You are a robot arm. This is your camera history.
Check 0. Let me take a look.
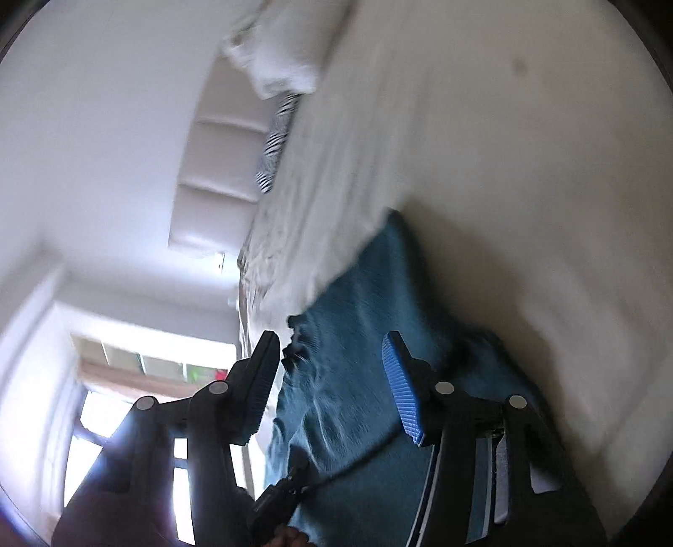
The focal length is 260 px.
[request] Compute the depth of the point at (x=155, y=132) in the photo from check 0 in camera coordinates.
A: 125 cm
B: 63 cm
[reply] A: 125 cm
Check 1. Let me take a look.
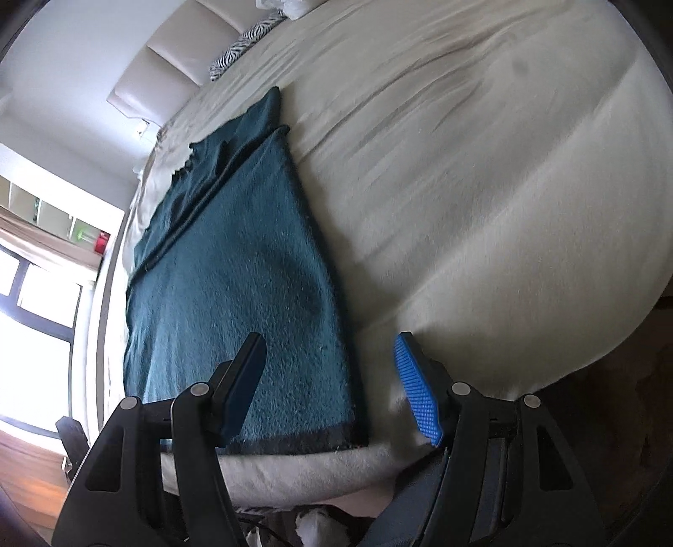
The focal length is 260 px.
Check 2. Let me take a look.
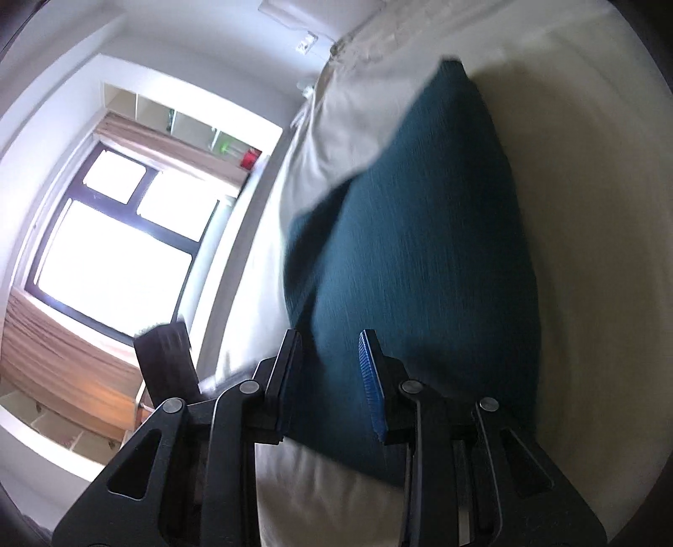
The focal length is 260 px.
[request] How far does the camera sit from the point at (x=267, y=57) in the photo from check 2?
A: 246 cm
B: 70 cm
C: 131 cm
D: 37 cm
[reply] C: 131 cm
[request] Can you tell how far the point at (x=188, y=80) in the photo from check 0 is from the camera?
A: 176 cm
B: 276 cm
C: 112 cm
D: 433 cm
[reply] C: 112 cm
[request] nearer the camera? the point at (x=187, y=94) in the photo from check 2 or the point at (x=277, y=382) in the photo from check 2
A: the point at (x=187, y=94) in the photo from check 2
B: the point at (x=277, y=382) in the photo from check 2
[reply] B: the point at (x=277, y=382) in the photo from check 2
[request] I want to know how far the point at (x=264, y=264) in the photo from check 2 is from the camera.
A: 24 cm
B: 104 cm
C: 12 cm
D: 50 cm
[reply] D: 50 cm
